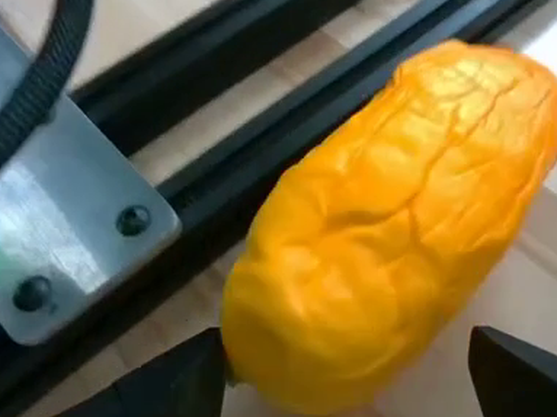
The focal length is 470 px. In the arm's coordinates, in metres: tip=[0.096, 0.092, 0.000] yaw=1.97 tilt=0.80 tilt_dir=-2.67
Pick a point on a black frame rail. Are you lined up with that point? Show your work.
Black frame rail: pixel (202, 83)
Spot straight below the gripper: (351, 343)
Error right in the image ≈ -0.049 m
Error up in the image ≈ 0.100 m
Image right, in the arm's axes = (cos(yaw), sin(yaw)) = (cos(1.97), sin(1.97)) = (-0.389, 0.921)
Image up, in the arm's axes = (-sin(yaw), cos(yaw)) = (-0.921, -0.389)
Move = error right × image right + error up × image up = -0.049 × (-0.389, 0.921) + 0.100 × (-0.921, -0.389) = (-0.073, -0.084) m
Goal = tip + move = (0.096, 0.092) + (-0.073, -0.084) = (0.023, 0.008) m
Length of the move = √((-0.073)² + (-0.084)²) = 0.111 m
Lined up (within 0.02 m)? 0.111 ≥ 0.02, so no
